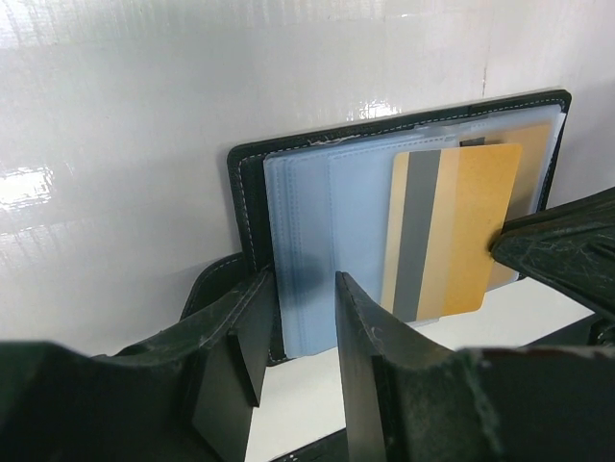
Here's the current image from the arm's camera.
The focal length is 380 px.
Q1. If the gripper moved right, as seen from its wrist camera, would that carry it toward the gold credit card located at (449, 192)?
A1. yes

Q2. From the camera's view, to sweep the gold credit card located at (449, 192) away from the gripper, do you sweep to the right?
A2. yes

